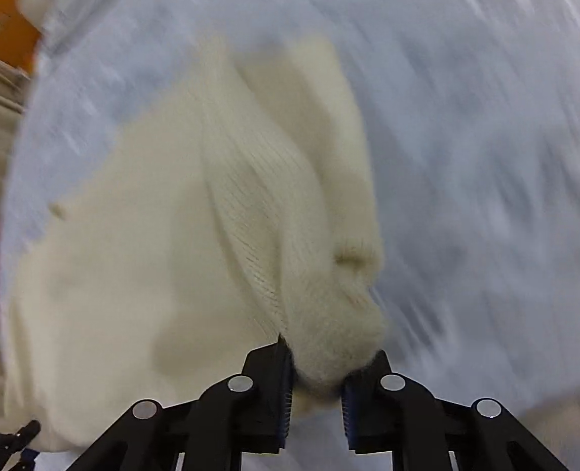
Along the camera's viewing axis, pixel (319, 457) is 14.4 centimeters out.
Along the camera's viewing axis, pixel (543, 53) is 13.0 centimeters out.
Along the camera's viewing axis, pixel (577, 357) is 9.6 centimeters out.
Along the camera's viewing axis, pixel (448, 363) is 12.8 centimeters out.
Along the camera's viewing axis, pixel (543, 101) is 12.7 centimeters out.
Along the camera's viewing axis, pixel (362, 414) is 6.7 centimeters out.
